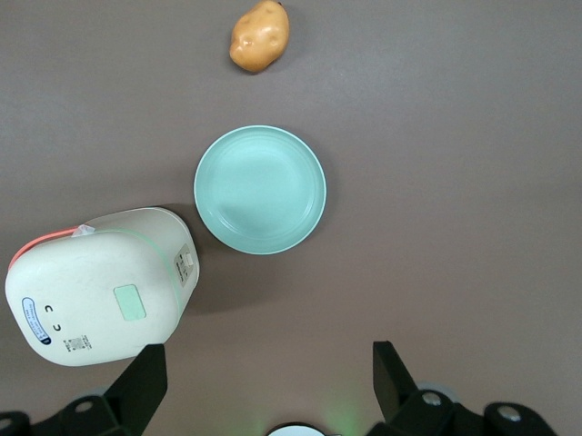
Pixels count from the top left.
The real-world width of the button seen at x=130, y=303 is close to 2.7 cm.
